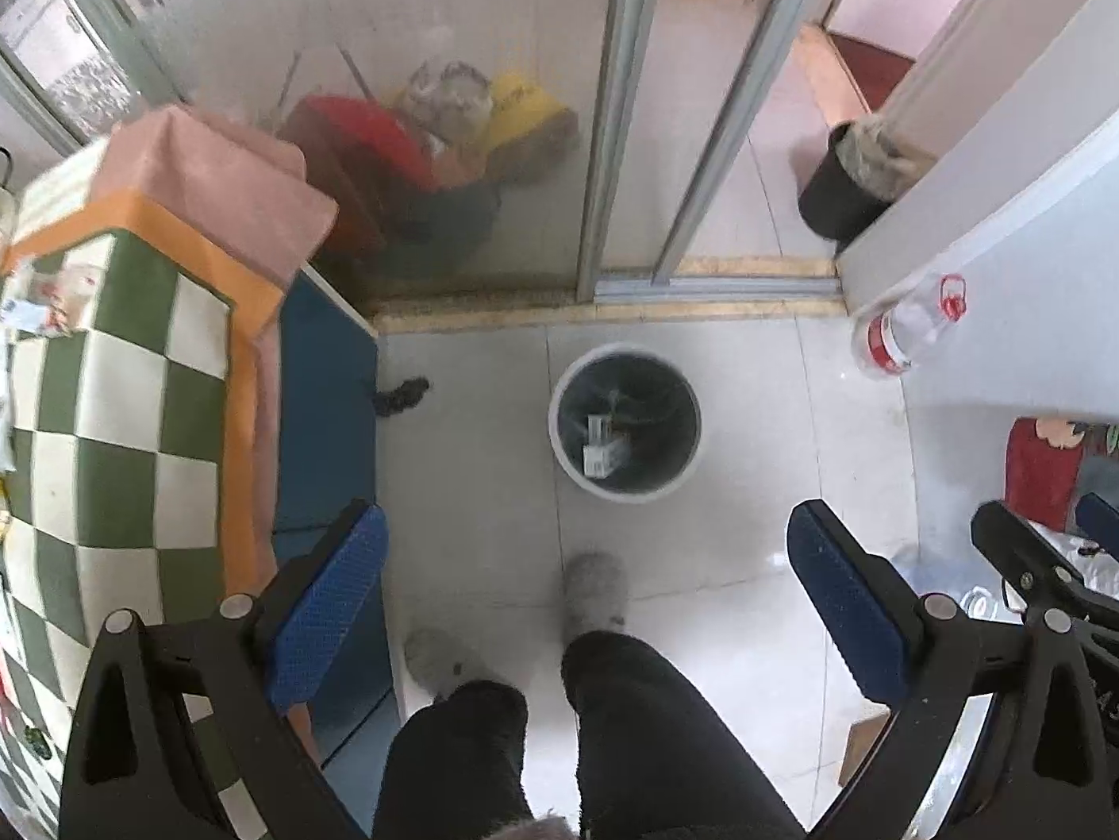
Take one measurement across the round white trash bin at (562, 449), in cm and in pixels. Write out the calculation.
True span ≈ 24.6 cm
Opposite edges: (550, 405), (699, 444)
Span in pixels = sqrt((699 - 550)^2 + (444 - 405)^2) = 154 px
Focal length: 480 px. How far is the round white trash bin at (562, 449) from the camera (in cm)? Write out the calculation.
Distance from the camera = focal length * true span / span in pixels = 480 * 24.6 / 154 = 76.7 cm
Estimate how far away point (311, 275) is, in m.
0.596
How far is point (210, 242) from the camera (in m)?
0.325
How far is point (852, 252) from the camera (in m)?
1.058
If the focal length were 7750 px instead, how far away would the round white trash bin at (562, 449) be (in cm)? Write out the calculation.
Distance from the camera = focal length * true span / span in pixels = 7750 * 24.6 / 154 = 1238.0 cm
